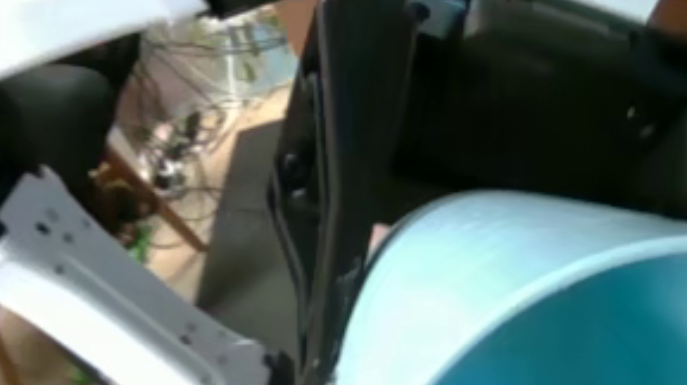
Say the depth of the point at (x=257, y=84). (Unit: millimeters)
around 2854 millimeters
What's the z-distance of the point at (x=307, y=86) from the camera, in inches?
around 6.3 inches
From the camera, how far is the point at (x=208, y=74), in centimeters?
around 282.8 centimeters
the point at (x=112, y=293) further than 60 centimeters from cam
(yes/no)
no
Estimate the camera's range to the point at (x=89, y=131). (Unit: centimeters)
around 158.2 centimeters
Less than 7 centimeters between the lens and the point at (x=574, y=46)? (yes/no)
no
